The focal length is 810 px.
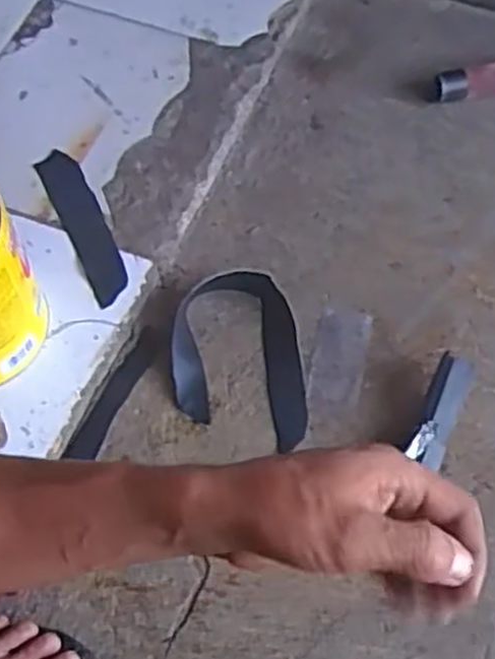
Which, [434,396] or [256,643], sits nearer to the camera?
[256,643]

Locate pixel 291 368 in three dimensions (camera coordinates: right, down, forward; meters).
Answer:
(0.042, 0.038, 0.775)

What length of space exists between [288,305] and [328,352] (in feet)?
0.205

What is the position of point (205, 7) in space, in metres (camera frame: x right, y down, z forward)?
(-0.048, -0.365, 0.983)

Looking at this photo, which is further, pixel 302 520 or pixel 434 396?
pixel 434 396

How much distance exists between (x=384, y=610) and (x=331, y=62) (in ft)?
2.052

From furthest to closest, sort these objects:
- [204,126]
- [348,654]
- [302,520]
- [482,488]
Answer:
[204,126], [482,488], [348,654], [302,520]

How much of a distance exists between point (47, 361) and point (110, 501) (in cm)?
39.9

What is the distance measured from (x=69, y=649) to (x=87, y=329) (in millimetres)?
299

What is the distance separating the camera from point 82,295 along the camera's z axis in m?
0.804

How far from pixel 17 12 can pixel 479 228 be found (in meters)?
0.579

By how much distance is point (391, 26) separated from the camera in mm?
1003

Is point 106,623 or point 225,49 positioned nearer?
point 106,623

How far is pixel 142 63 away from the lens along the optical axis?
95.3 cm

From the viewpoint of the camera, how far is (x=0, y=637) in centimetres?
62.7

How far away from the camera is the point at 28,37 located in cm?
97.6

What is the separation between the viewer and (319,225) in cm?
85.7

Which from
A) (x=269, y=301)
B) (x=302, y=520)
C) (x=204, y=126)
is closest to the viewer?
(x=302, y=520)

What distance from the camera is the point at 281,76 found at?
95.8 cm

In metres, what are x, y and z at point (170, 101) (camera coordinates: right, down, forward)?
(-0.084, -0.246, 0.922)

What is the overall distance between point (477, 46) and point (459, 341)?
372 millimetres

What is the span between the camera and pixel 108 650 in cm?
64.2

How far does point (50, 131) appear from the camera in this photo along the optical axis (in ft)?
2.967
